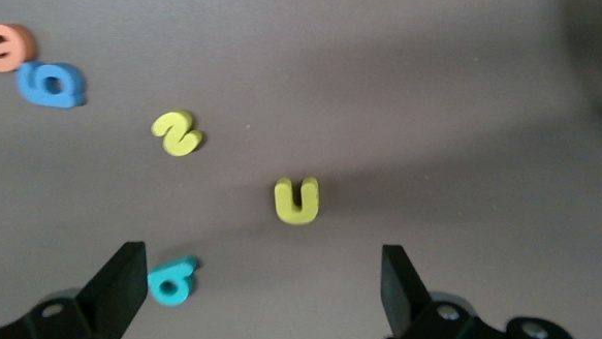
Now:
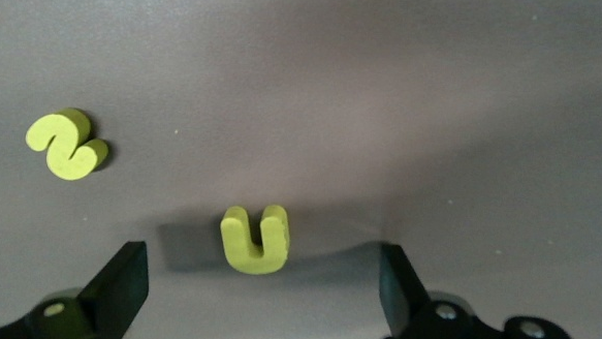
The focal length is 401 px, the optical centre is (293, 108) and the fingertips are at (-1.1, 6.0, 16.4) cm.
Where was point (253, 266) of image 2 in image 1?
[294, 218]
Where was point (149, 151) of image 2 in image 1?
[230, 138]
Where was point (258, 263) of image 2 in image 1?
[298, 216]
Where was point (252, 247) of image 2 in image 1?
[294, 205]
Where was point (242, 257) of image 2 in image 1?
[287, 212]
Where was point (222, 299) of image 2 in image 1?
[272, 242]
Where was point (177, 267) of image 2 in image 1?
[242, 218]
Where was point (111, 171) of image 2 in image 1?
[204, 150]
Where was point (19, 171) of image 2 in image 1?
[142, 150]
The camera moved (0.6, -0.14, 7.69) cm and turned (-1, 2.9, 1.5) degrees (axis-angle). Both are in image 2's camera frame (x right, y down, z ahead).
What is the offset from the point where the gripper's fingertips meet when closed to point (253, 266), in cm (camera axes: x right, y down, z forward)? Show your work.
In image 1: (294, 218)
Lens distortion: small
Without the rotation = (294, 218) rotated by (1, -2.9, -1.5) degrees = (277, 211)
Shift in y = 211 - 266 = -55 px
Pixels from centre = 211 - 108 = 103 px
Depth = (focal length * move down - pixels from centre * move ahead) / shift = (401 * (-0.14) - 103 * 7.69) / (-55) = (-56.14 - 792.07) / (-55) = -848.21 / (-55) = 15.4 cm
Right of the camera = (x - centre x) * depth / focal length = (253 - 293) * 15.4 / 401 = -1.5 cm
Down from the camera = (y - centre y) * depth / focal length = (266 - 108) * 15.4 / 401 = 6.1 cm
Offset = (right, down, depth) - fingertips = (-1.5, 6.1, 15.4) - (-1.1, 6.0, 16.4) = (-0.4, 0.1, -1.0) cm
Between the fingers? yes
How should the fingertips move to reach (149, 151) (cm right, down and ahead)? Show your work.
In image 1: (230, 138)
Lens distortion: small
Without the rotation = (230, 138) rotated by (1, -2.9, -1.5) degrees = (210, 133)
Shift in x = 210 - 149 = 61 px
Pixels from centre = 210 - 293 = -83 px
Depth = (focal length * move right - pixels from centre * move ahead) / shift = (401 * 0.6 - (-83) * 7.69) / 61 = (240.6 - (-638.27)) / 61 = 878.87 / 61 = 14.4 cm
Right of the camera = (x - centre x) * depth / focal length = (149 - 293) * 14.4 / 401 = -5.2 cm
Down from the camera = (y - centre y) * depth / focal length = (151 - 108) * 14.4 / 401 = 1.5 cm
Offset = (right, down, depth) - fingertips = (-5.2, 1.5, 14.4) - (-1.1, 6.0, 16.4) = (-4.1, -4.5, -2.0) cm
Between the fingers? no
